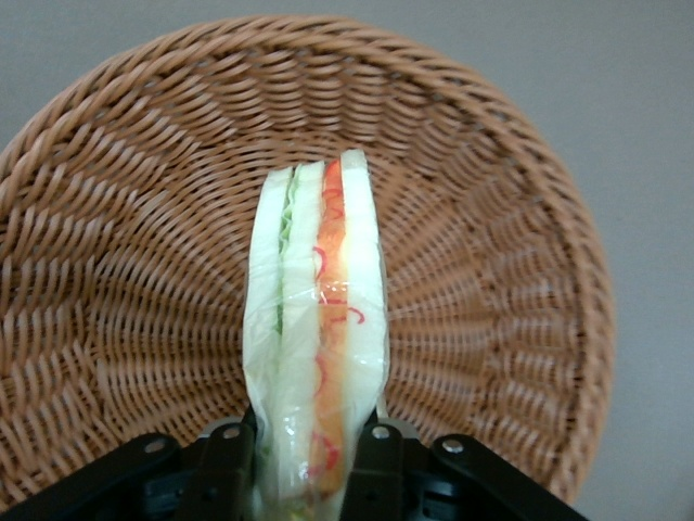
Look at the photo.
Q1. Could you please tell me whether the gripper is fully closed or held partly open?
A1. The gripper is partly open, with its jaws closed around an object.

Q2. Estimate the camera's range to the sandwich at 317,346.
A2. 0.135 m

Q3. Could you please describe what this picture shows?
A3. A black gripper is holding a plastic-wrapped, white-bread sandwich with green and orange filling over a round brown woven basket on a grey surface.

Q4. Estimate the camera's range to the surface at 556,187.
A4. 0.189 m

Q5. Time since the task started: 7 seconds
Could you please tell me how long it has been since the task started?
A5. 7 seconds

